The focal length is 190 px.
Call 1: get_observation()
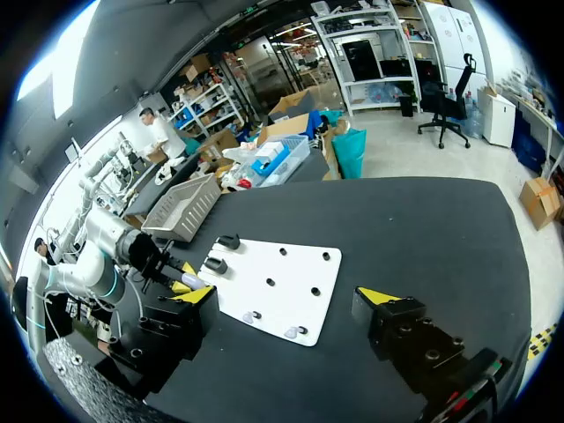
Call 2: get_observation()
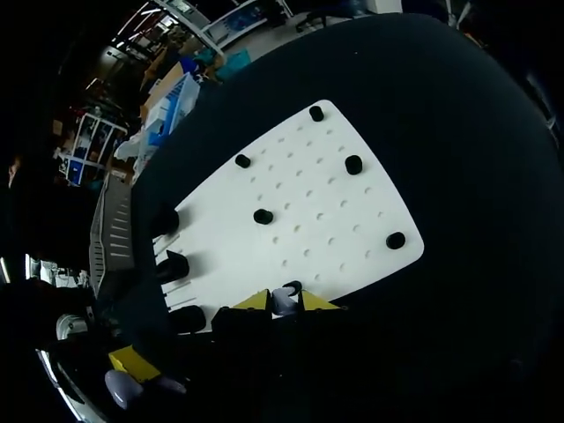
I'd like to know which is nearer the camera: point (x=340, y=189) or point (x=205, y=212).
I'd say point (x=340, y=189).
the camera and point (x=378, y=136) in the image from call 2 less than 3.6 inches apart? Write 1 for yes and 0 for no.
0
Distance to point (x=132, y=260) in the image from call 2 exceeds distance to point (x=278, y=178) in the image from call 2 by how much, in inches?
Just about 5.2 inches.
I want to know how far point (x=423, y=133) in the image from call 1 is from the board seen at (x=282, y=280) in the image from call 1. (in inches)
My estimate is 93.1 inches.
